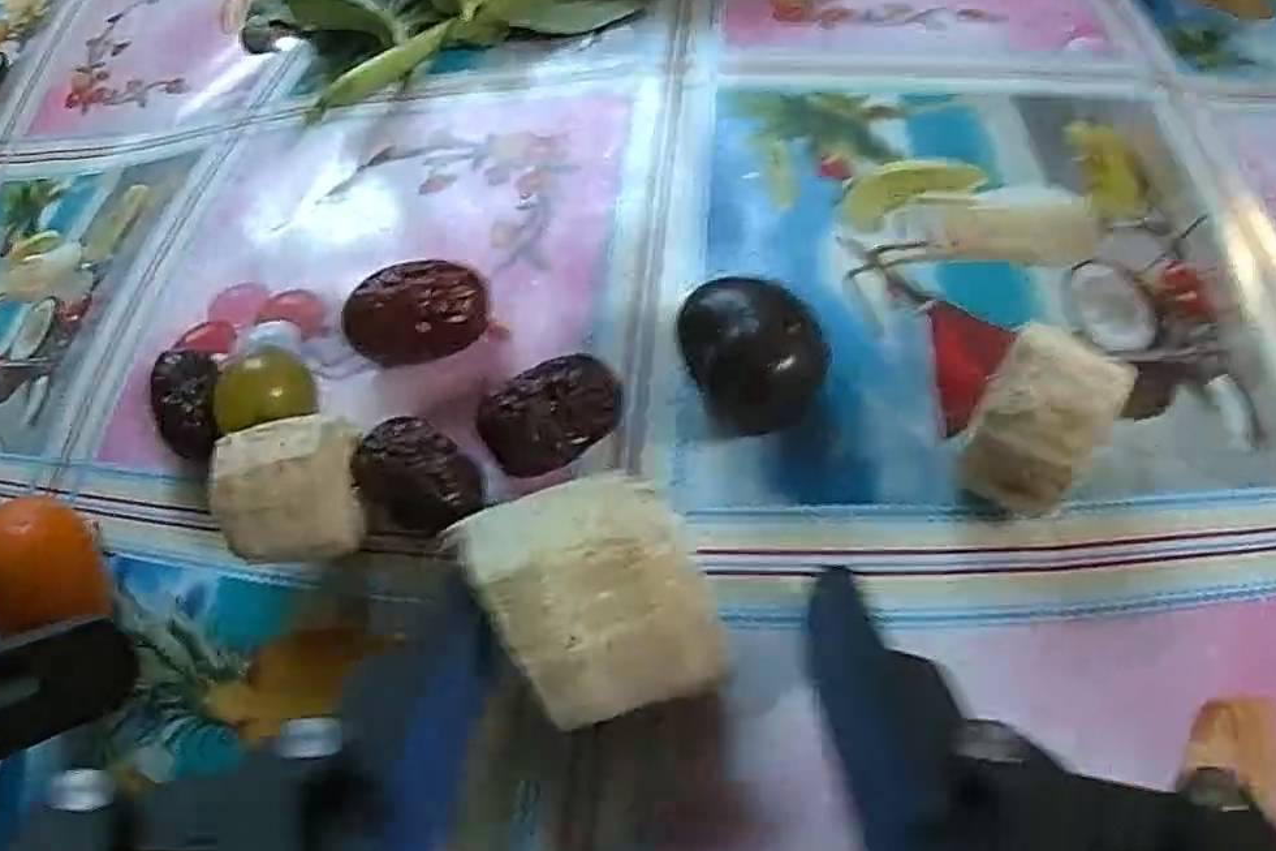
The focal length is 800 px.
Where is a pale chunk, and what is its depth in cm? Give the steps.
Pixel: (586, 574)
Edges: (548, 489), (641, 705)
Apparent size = sqrt((641 - 548)^2 + (705 - 489)^2) = 235 px
Actual size ≈ 3.1 cm
Depth = focal length * actual size / apparent size = 800 * 3.1 / 235 = 10.6 cm
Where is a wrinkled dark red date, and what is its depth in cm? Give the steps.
Pixel: (427, 309)
Edges: (407, 262), (423, 361)
Apparent size = sqrt((423 - 407)^2 + (361 - 262)^2) = 100 px
Actual size ≈ 2.0 cm
Depth = focal length * actual size / apparent size = 800 * 2.0 / 100 = 16.0 cm
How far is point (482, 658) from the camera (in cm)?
9.9
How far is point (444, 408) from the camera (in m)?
0.153
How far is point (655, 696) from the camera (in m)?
0.099
